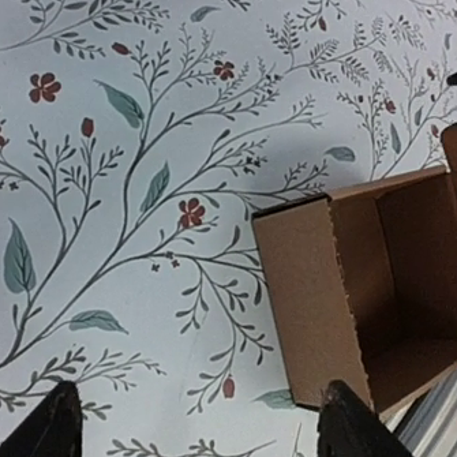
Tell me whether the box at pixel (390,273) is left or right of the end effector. right
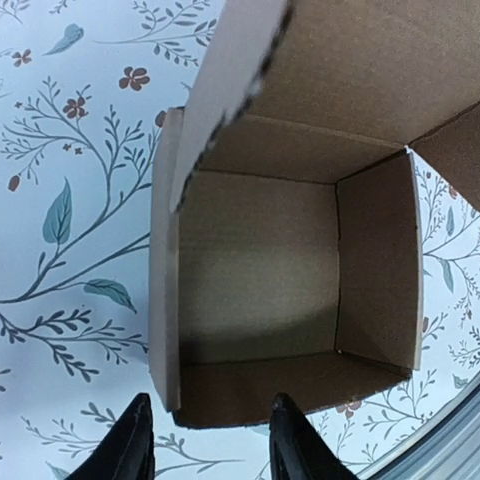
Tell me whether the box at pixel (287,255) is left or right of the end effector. right
